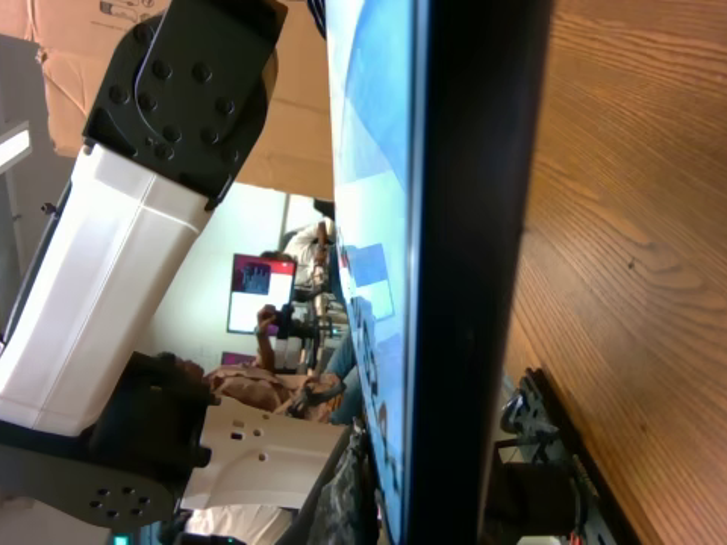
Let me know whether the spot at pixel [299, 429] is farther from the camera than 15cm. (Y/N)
Y
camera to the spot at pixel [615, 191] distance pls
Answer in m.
0.475m
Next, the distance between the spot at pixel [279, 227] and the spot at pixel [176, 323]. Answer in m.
0.996m
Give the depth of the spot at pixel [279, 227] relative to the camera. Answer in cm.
371.4cm
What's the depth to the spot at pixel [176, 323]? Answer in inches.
141.5in
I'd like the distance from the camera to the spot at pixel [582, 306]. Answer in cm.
50.5cm
